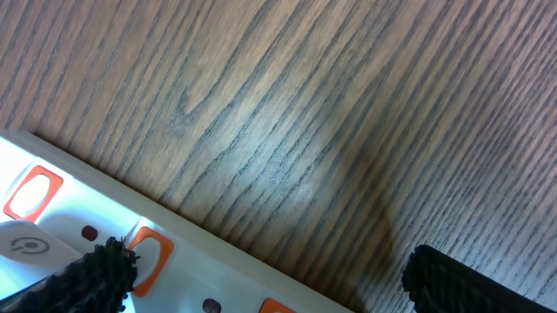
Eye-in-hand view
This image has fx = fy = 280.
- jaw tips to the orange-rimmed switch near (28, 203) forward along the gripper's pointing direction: 0.022 m
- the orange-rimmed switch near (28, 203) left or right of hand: Left
